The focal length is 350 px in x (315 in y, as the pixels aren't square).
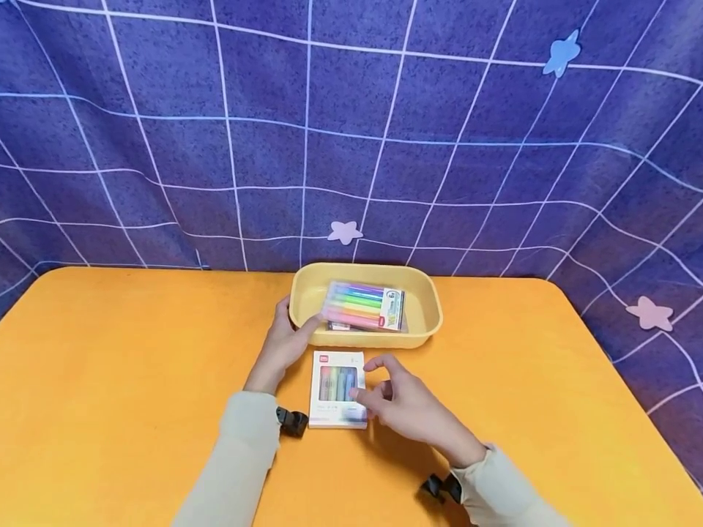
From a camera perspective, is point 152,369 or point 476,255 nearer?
point 152,369

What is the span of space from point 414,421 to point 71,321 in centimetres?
55.2

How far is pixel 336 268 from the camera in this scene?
640mm

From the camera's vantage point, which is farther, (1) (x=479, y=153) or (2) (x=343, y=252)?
(2) (x=343, y=252)

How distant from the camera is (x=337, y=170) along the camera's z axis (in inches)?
20.24

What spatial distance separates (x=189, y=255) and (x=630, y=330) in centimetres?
77.5

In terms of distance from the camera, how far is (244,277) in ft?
2.181

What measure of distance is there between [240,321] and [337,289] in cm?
17.4

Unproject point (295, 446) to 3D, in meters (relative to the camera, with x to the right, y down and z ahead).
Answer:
(-0.071, 0.257, 0.441)

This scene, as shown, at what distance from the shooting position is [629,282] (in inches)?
23.22

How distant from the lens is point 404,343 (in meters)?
0.568

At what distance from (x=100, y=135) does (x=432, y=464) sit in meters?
0.649

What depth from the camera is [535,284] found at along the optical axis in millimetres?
707

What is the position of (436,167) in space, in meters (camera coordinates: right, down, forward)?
(0.123, -0.154, 0.508)

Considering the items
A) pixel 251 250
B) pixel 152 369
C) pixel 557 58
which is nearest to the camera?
pixel 557 58

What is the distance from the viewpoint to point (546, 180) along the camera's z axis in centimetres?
57.9

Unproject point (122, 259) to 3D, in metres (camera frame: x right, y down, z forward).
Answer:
(-0.435, -0.008, 0.650)

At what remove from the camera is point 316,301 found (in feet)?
2.013

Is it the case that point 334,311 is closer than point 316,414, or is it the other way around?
point 316,414

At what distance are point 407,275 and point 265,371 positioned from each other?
1.036 feet

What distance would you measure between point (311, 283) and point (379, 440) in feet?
0.958

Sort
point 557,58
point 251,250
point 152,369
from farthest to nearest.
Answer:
point 251,250 > point 152,369 > point 557,58

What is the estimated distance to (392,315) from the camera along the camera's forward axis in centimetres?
57.5
